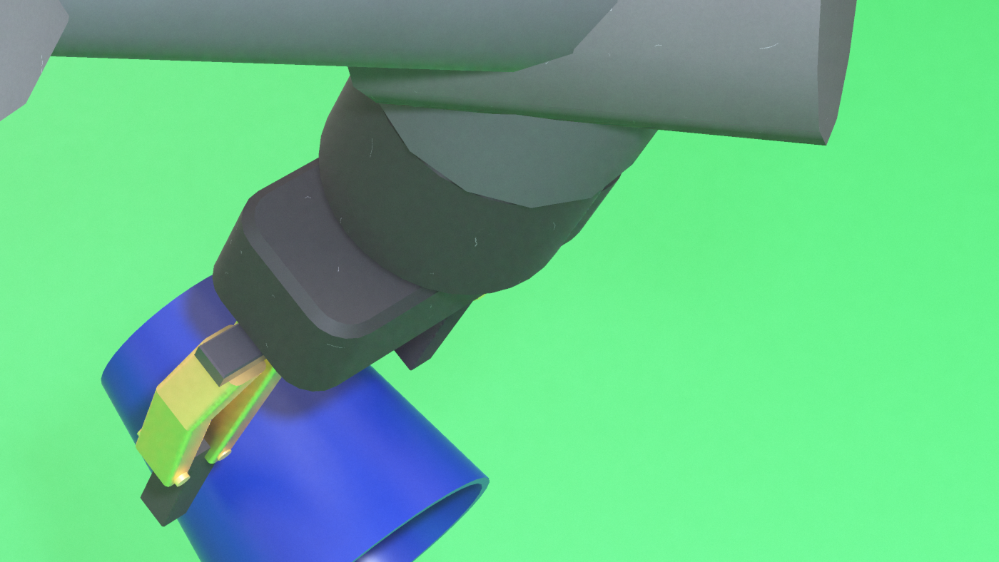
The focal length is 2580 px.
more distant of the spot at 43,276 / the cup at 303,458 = the spot at 43,276
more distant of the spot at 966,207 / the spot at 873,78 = the spot at 873,78
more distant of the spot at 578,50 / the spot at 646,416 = the spot at 646,416
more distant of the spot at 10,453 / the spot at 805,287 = the spot at 805,287
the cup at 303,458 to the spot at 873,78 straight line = 1.73 m
